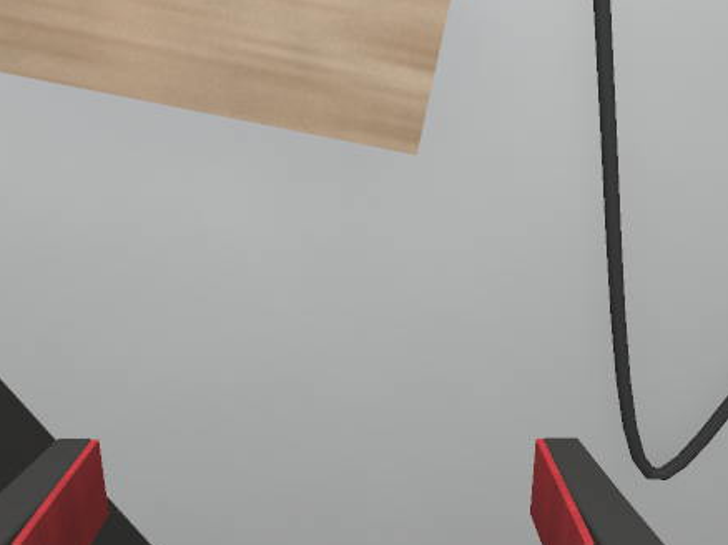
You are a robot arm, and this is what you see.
### How much distance separates the camera from the block seen at (216, 34)? Roughly is fine.
Around 17 cm.

### Looking at this photo, what's the depth of the surface at (461, 49)? Roughly is fine.
The surface at (461, 49) sits about 22 cm away.

### From where this photo was taken, how far away is the surface at (622, 396)? Roughly is fine.
Roughly 25 cm from the viewpoint.

### quick check: the surface at (504, 499) or the surface at (604, 196) closer to cam?
The surface at (604, 196) is nearer the lens.

### Which has the lower depth value, the surface at (644, 462) or the surface at (37, 39)?
The surface at (37, 39), by the look of it.

### Work out how far the surface at (627, 293) is from the camera's viewpoint. Roughly is fine.
Around 25 cm.

### Estimate the real-world distance between the surface at (504, 499) and the block seen at (216, 34). Roughly is fine.
~21 cm

